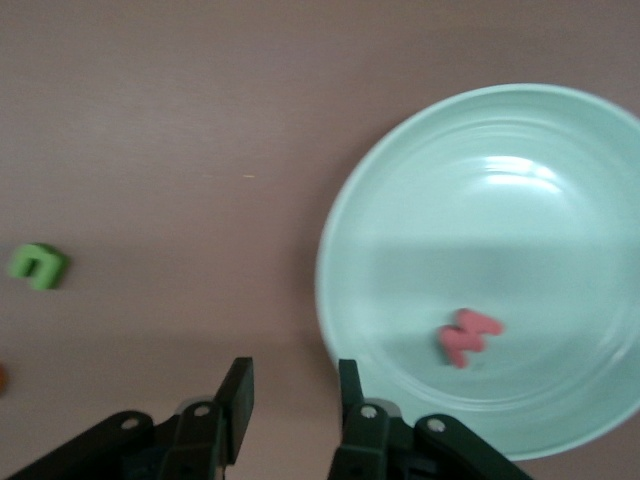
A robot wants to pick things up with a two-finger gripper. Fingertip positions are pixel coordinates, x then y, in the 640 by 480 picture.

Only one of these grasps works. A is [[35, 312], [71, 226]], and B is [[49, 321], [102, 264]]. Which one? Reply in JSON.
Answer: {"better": "A", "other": "misses"}

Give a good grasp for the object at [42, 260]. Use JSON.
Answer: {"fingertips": [[7, 242], [74, 284]]}

